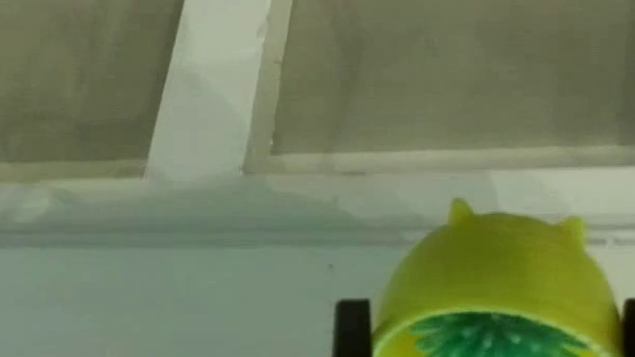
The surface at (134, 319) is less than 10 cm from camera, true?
No.
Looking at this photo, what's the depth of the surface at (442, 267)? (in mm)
It's 164 mm away.
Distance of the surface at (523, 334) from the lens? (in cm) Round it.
Depth: 17 cm.
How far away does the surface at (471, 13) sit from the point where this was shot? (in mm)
That's 625 mm.
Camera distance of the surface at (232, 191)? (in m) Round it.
It's 0.30 m away.
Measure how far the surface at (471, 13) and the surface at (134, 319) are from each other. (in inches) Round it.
Best guess: 17 in.
